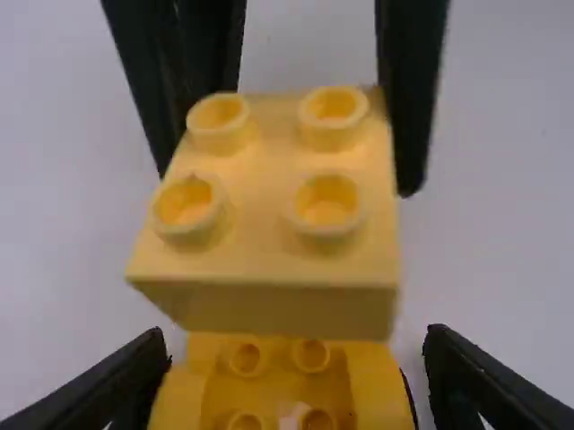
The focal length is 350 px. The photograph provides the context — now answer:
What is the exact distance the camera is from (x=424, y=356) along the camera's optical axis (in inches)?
3.79

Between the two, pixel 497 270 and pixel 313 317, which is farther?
pixel 497 270

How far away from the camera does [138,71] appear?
0.179 ft

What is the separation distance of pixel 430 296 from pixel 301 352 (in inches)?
2.34

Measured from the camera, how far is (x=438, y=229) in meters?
0.129

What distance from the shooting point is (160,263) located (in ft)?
0.146

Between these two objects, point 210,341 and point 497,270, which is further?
point 497,270

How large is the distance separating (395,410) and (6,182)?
18.5 cm

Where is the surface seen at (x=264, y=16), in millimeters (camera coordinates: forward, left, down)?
(220, 19, -128)

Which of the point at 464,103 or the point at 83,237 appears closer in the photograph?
the point at 83,237

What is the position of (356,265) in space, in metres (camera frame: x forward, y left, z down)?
(0.040, -0.007, 0.005)

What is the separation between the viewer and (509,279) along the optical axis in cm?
11.6

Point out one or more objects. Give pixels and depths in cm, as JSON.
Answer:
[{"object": "pale yellow block", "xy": [270, 197], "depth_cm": 4.7}]

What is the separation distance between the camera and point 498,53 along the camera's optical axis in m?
0.183

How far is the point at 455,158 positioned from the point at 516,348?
3.02 inches

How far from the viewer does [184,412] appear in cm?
6.6

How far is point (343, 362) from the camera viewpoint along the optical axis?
0.074 m

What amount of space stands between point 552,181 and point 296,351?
0.412ft
